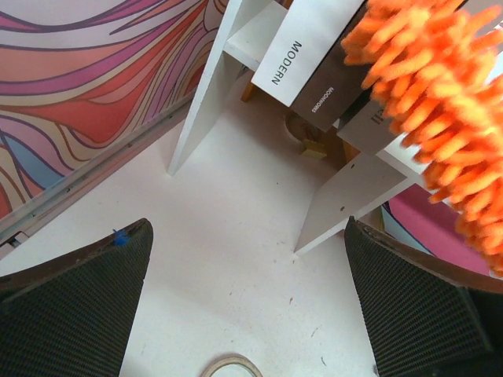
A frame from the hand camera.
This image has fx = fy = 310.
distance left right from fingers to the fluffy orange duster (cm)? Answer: It comes to 10.0cm to the right.
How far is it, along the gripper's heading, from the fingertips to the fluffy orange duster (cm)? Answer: Still 7.4cm.
